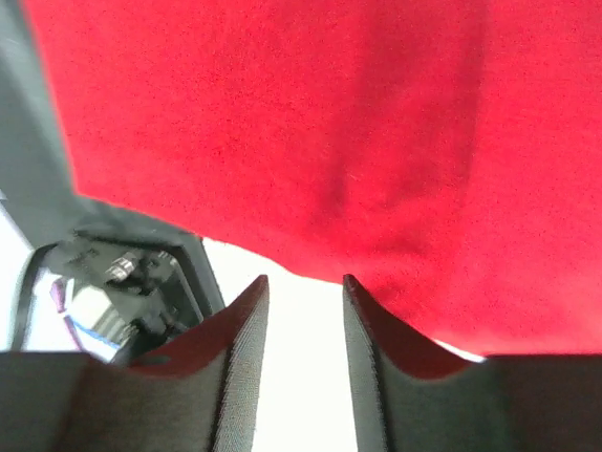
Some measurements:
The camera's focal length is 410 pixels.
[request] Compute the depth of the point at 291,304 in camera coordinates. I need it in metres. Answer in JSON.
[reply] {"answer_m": 0.219}
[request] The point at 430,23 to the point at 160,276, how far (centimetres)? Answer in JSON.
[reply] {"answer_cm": 19.1}
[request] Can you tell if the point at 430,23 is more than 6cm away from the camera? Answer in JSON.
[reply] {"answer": true}
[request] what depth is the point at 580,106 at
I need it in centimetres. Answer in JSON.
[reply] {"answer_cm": 11.0}
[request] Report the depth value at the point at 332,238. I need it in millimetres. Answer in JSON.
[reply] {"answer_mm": 174}
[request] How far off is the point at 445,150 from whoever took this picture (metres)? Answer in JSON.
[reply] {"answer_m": 0.131}
